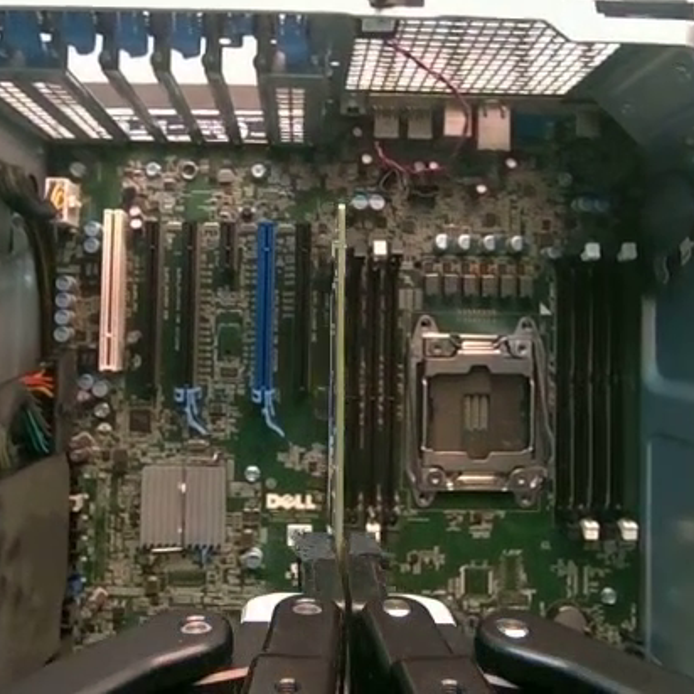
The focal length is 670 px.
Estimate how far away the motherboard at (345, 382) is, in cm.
36.4
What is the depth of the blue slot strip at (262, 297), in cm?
35.6
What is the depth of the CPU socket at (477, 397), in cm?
35.8
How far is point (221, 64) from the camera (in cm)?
26.2
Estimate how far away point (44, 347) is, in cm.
36.2
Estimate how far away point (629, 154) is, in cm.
37.1
